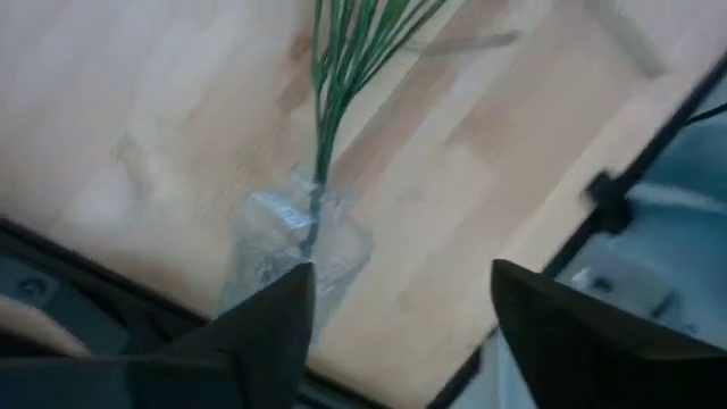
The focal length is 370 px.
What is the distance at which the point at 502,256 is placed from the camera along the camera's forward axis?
0.887ft

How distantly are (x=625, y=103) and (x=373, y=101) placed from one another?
7.46 inches

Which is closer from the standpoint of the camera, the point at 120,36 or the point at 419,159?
the point at 120,36

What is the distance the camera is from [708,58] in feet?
0.887

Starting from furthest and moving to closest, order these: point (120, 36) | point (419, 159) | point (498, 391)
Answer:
1. point (498, 391)
2. point (419, 159)
3. point (120, 36)

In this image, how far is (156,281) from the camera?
8.07 inches

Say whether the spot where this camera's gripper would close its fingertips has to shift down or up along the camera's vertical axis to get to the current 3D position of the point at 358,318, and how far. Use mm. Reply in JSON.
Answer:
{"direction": "down", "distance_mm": 56}

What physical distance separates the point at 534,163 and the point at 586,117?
0.163 feet

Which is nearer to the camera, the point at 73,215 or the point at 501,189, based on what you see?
the point at 73,215

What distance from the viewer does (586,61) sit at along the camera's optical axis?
24.3cm

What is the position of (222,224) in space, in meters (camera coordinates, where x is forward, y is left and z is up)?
(0.207, 0.081, -0.009)

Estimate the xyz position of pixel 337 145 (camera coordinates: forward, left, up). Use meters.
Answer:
(0.213, 0.016, 0.036)

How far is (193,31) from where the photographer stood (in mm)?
176

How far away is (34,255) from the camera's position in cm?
17.3

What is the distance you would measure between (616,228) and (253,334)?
309mm

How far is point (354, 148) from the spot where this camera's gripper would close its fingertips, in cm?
12.1

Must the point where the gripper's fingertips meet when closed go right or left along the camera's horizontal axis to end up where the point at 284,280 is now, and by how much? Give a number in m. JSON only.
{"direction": "left", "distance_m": 0.031}

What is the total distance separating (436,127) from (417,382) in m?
0.192

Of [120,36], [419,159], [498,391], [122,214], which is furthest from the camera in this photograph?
[498,391]

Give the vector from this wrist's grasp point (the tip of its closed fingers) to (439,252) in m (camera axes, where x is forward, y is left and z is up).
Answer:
(0.144, -0.040, -0.011)

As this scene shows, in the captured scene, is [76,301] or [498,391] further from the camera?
[498,391]

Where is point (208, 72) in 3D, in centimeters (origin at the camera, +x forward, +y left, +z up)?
(18.3, 7.9, 6.8)

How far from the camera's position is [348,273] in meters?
0.238

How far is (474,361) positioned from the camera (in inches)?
11.45

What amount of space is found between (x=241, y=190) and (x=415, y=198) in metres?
0.106

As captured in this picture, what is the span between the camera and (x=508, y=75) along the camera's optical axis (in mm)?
230

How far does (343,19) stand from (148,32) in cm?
9.5
